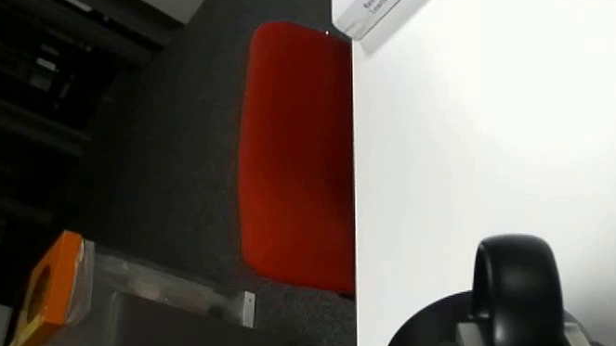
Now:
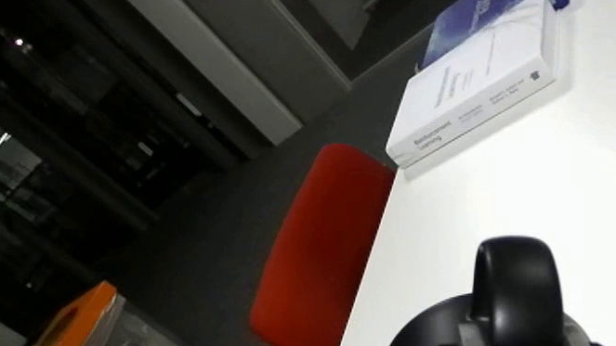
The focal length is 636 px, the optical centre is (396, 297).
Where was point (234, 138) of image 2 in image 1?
[138, 27]
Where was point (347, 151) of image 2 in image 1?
[286, 29]
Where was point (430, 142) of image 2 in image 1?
[383, 1]
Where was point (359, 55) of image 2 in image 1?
out of view
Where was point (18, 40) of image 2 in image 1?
out of view
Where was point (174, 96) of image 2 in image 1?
out of view
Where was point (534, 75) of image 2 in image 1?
out of view
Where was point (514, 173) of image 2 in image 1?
[498, 22]
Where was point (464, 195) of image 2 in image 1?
[444, 61]
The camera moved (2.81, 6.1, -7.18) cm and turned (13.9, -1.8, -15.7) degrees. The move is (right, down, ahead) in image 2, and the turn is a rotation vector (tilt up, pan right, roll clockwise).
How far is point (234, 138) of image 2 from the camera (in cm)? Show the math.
Same point in image 1: (138, 27)
Lens distortion: small
With the camera's turn undone = (138, 27) rotated by (-13.9, 1.8, 15.7) degrees = (235, 145)
Shift in y = 145 - 138 = 7 px, too small to triangulate
Estimated depth ≈ 482.8 cm
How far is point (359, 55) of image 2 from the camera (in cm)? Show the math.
Same point in image 1: out of view, so can't triangulate
Estimated depth ≈ 449.4 cm
